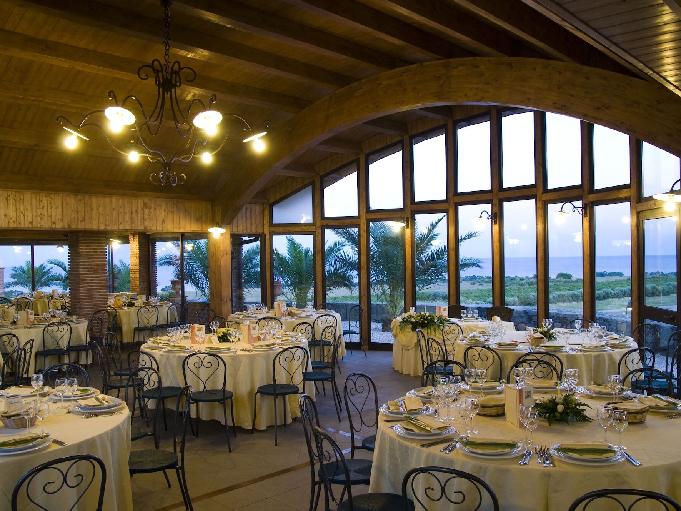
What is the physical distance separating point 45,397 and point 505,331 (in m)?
5.64

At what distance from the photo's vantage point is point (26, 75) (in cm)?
742

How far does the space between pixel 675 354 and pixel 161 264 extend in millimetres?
11383

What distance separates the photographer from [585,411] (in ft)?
11.4

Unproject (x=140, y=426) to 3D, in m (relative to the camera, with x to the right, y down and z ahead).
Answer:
(-2.30, 1.97, 6.26)

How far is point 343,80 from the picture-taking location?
8.31 m

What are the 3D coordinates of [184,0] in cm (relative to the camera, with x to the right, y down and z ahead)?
(-154, -252, 540)

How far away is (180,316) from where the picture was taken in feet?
42.3

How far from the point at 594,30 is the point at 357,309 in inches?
352

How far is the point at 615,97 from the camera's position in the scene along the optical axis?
5.49 m

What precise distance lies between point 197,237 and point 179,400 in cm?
853

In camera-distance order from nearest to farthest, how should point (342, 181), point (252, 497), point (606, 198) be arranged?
1. point (252, 497)
2. point (606, 198)
3. point (342, 181)

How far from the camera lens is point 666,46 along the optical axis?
3.27m

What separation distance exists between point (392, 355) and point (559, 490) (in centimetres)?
819

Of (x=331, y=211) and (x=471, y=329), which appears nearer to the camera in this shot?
(x=471, y=329)

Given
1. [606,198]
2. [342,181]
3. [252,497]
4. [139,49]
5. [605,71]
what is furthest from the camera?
[342,181]

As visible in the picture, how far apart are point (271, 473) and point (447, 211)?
690 centimetres

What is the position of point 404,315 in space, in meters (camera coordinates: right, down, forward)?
(1.03, 0.97, 8.80)

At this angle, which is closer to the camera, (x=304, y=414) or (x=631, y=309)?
(x=304, y=414)

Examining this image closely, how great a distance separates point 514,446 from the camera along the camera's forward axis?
9.33 feet

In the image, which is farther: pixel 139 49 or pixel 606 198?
pixel 606 198

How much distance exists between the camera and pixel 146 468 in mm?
3744

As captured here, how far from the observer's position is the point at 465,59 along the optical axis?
6770 mm
